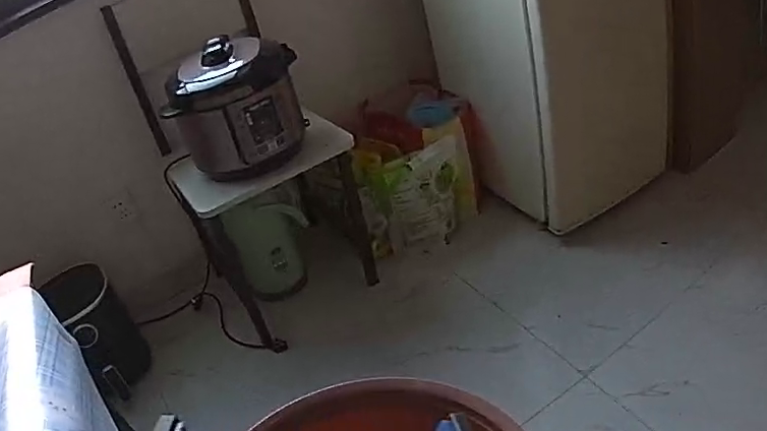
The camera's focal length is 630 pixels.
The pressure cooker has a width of 28.8 cm.
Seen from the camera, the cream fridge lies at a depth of 117.2 cm.
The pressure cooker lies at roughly 122.2 cm from the camera.
